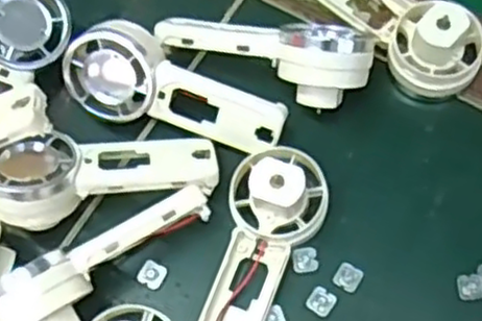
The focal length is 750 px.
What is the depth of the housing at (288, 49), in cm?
32.1
